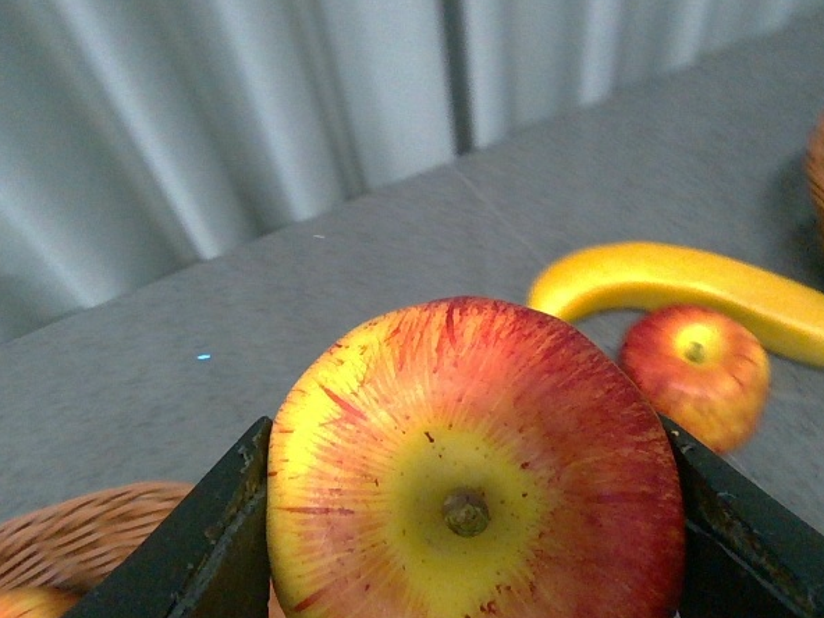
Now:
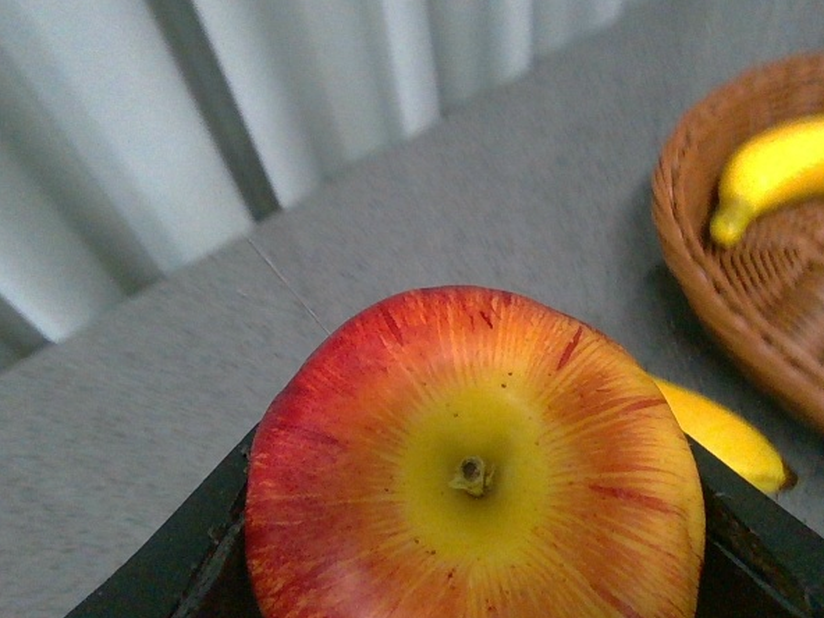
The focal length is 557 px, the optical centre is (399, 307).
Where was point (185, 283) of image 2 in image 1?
[397, 191]
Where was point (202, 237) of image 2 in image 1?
[410, 159]
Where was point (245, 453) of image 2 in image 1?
on the gripper
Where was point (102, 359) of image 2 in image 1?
[334, 235]
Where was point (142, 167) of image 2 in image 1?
[386, 94]
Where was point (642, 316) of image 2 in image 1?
[780, 254]
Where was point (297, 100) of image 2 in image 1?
[506, 60]
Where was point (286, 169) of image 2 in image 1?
[484, 115]
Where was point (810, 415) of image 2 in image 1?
out of view
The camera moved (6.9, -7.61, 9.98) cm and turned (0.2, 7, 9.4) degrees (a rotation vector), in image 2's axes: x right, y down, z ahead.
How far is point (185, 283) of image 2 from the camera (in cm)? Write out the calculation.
Match in image 1: (397, 191)
Lens distortion: small
Without the rotation = (397, 191) rotated by (-0.2, -7, -9.4) degrees = (310, 199)
Parallax in x = 310 - 185 = 125 px
Pixels from centre = 310 - 399 = -89 px
Depth = (focal length * move right - pixels from centre * move ahead) / parallax = (557 * 6.9 - (-89) * 9.98) / 125 = (3843.3 - (-888.22)) / 125 = 4731.52 / 125 = 37.9 cm
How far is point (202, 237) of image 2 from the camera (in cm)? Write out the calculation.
Match in image 1: (410, 159)
Lens distortion: small
Without the rotation = (410, 159) rotated by (-0.2, -7, -9.4) degrees = (318, 166)
Parallax in x = 318 - 202 = 116 px
Pixels from centre = 318 - 399 = -81 px
Depth = (focal length * move right - pixels from centre * move ahead) / parallax = (557 * 6.9 - (-81) * 9.98) / 116 = (3843.3 - (-808.38)) / 116 = 4651.68 / 116 = 40.1 cm
